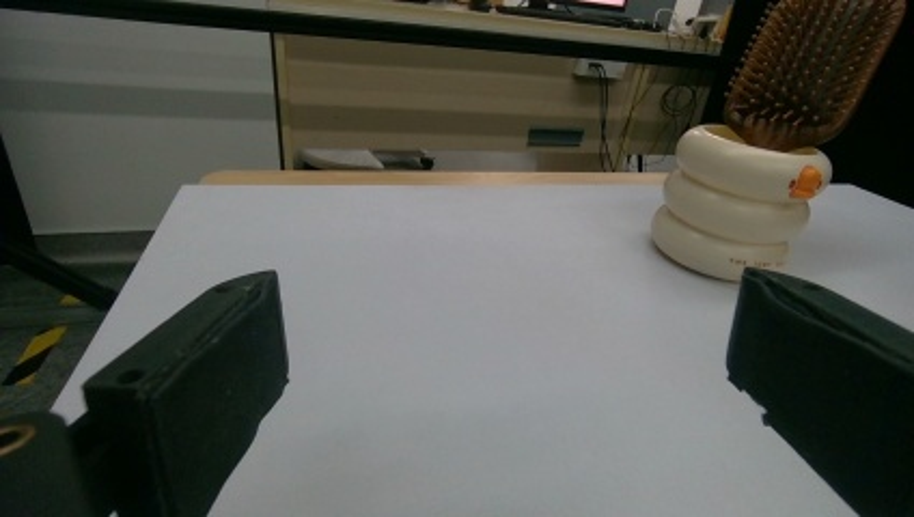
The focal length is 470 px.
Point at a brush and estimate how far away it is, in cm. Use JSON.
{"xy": [811, 65], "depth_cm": 33.0}
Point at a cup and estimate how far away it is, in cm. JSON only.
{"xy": [740, 216], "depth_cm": 32.3}
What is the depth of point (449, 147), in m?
1.562
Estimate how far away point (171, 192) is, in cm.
132.8
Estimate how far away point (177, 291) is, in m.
0.270
